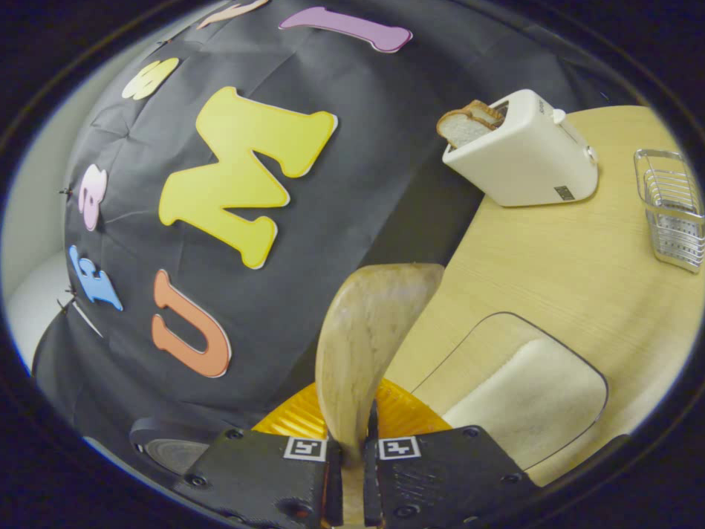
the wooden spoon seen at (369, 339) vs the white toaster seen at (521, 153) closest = The wooden spoon.
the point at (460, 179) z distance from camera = 16.8in.
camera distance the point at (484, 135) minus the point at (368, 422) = 7.2in.
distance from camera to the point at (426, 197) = 16.8in.
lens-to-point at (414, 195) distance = 16.6in.
